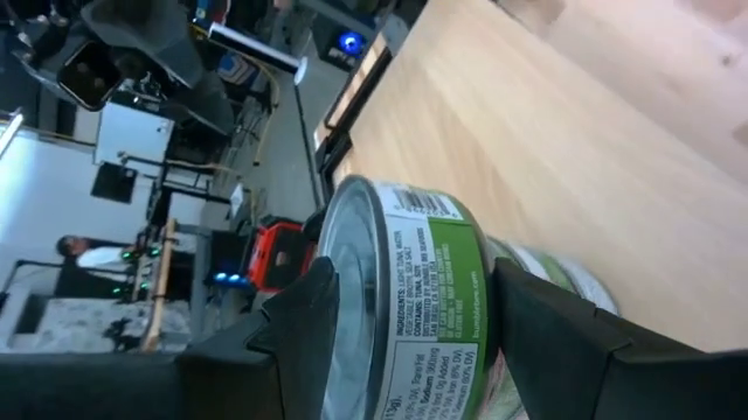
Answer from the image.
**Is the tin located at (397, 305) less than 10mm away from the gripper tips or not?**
No.

